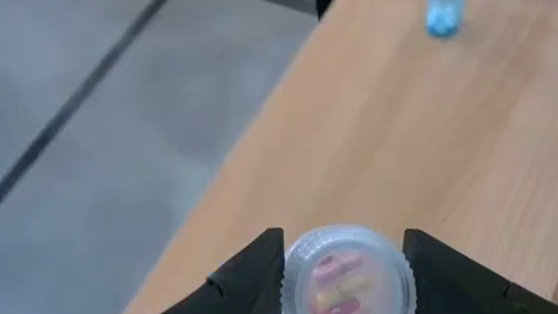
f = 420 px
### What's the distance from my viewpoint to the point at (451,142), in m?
0.234 m.

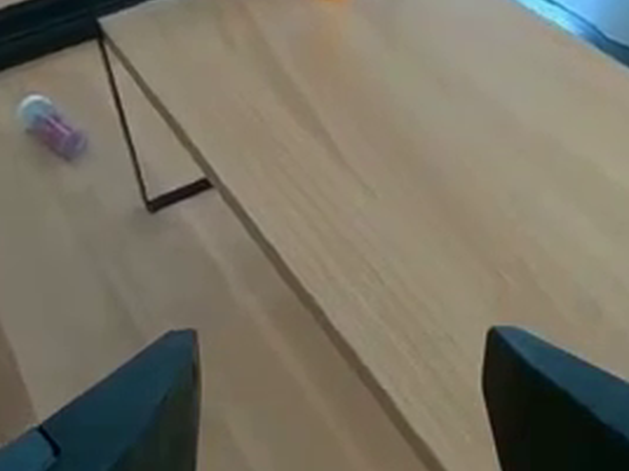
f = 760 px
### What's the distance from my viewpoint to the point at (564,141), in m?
0.331 m.

